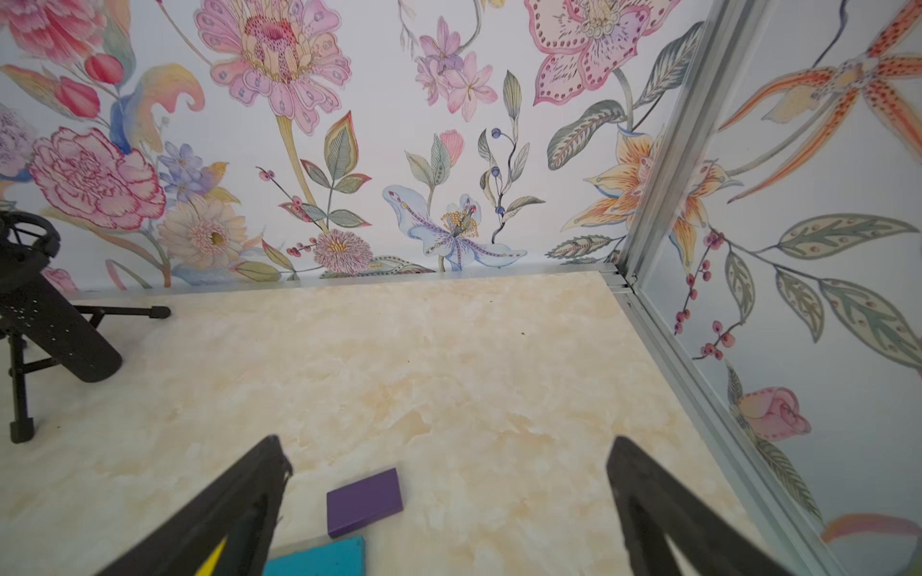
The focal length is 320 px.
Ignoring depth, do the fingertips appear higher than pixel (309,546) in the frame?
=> yes
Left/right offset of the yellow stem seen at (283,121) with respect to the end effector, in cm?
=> 20.4 centimetres to the left
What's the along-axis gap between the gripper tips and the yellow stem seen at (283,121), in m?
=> ~0.358 metres
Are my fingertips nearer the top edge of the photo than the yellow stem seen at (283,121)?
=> no
